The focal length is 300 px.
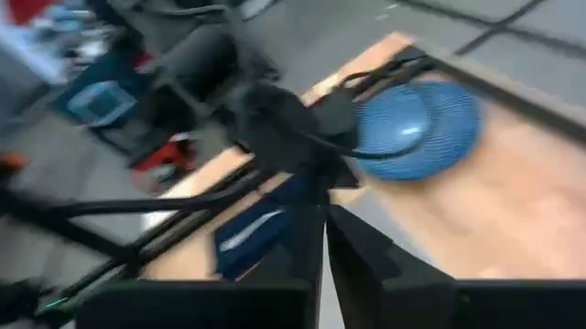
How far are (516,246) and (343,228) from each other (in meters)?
0.355

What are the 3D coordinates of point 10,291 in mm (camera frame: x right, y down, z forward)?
(-560, 245, 581)

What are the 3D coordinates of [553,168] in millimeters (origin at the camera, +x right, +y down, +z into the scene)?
(320, 2, 364)

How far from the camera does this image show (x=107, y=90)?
2.051m

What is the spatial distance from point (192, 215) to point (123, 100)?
192.2 centimetres

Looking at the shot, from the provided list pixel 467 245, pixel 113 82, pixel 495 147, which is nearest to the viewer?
pixel 467 245

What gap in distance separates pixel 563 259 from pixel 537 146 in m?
0.152

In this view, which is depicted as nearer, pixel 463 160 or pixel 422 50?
pixel 463 160

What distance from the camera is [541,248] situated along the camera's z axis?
0.323 meters

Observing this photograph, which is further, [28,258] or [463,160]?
[28,258]

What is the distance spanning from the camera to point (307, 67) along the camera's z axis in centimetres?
231.8

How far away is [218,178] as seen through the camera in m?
0.654

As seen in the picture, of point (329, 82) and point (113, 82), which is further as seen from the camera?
point (113, 82)

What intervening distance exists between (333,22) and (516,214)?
2.552m

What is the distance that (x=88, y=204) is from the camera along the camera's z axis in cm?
49.2

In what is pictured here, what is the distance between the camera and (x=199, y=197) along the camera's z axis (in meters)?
0.579

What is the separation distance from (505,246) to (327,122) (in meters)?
0.254

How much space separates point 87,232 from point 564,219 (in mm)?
706

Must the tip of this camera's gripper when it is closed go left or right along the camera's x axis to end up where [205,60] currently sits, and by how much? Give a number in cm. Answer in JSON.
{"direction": "left", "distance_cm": 9.1}

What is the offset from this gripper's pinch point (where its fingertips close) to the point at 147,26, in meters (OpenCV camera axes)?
(-0.150, -0.153, 0.170)

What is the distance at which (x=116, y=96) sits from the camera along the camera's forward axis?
2092 mm

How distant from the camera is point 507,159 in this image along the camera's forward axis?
397 mm

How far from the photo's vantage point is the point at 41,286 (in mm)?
624

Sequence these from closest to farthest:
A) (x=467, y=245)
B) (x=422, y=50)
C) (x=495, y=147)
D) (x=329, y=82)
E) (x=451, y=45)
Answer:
(x=467, y=245) → (x=495, y=147) → (x=422, y=50) → (x=329, y=82) → (x=451, y=45)

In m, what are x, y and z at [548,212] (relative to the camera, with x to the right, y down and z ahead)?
(0.293, 0.053, 0.339)

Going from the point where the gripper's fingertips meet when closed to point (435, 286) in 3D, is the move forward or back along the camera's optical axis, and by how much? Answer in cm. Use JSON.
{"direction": "back", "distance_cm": 7.0}

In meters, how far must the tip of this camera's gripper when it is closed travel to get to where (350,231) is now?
0.029
